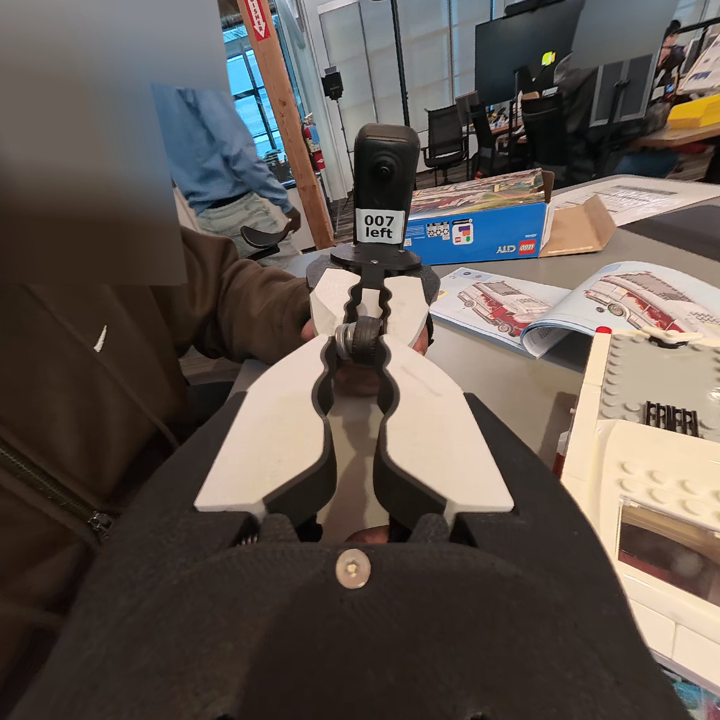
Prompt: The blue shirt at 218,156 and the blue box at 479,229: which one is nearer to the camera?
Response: the blue box

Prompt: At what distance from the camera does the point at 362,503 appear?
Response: 21.3 centimetres

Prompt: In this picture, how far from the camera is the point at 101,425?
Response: 22.9 centimetres

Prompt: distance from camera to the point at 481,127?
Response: 295.3 centimetres

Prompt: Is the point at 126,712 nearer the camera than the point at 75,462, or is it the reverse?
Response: the point at 126,712

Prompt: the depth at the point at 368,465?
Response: 23.7 centimetres

